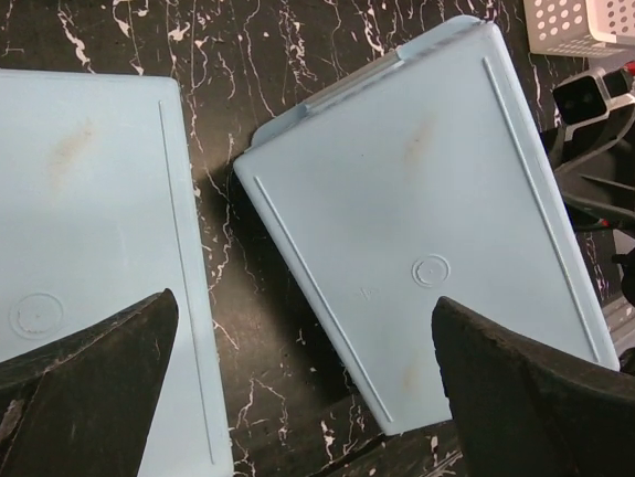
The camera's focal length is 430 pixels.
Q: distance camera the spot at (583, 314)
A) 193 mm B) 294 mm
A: B) 294 mm
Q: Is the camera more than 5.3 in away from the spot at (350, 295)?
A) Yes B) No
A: A) Yes
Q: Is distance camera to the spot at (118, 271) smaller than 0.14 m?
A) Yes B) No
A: B) No
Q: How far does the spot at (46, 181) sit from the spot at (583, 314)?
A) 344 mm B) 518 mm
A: A) 344 mm
